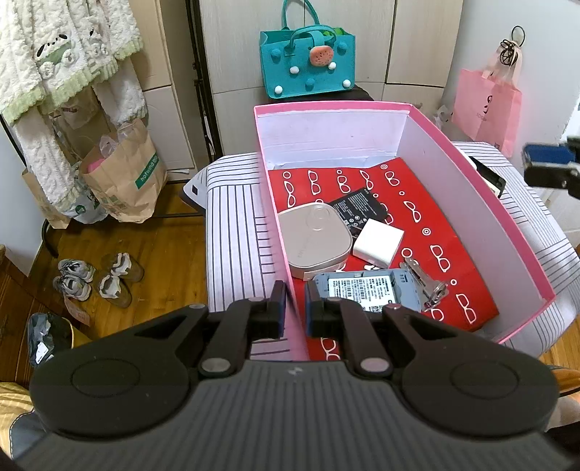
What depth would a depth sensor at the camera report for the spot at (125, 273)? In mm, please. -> Looks like 950 mm.
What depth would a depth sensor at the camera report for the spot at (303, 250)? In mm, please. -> Looks like 254 mm.
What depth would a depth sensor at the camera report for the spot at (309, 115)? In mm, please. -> Looks like 305 mm.
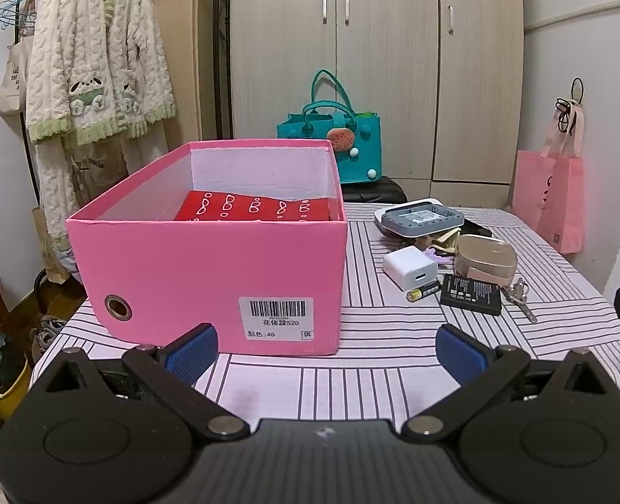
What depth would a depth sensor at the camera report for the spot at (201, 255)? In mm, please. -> Looks like 208 mm.
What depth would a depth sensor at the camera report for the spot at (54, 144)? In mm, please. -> Looks like 745 mm.
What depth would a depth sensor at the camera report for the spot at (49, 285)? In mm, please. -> Looks like 1361 mm.
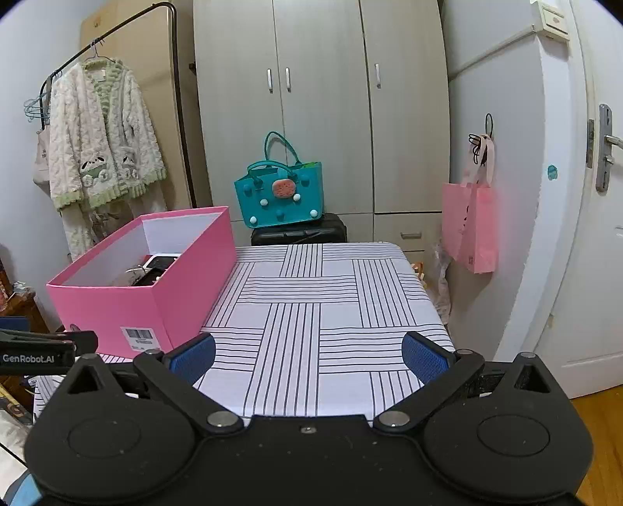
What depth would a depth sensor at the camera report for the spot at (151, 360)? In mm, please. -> Looks like 78 mm.
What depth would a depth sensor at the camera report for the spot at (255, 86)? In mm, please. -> Looks like 1004 mm.
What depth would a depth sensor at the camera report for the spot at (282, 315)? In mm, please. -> Looks like 404 mm.
